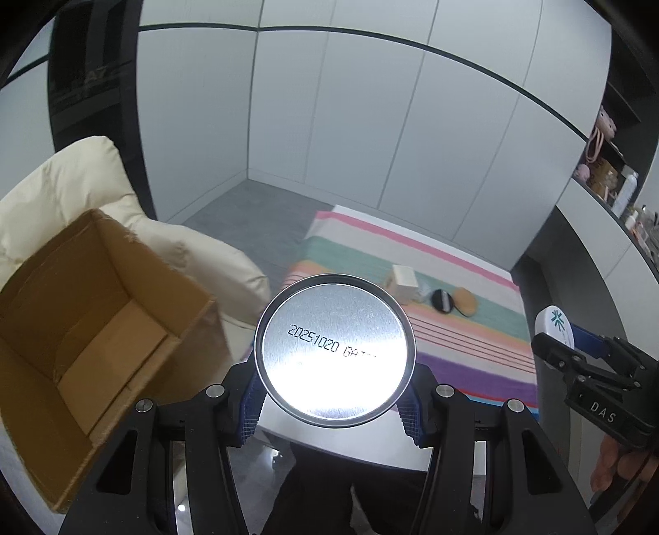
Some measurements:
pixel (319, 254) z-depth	50.9 centimeters.
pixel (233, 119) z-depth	115.6 centimeters.
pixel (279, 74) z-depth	102.3 centimeters.
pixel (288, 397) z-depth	7.4 centimeters.
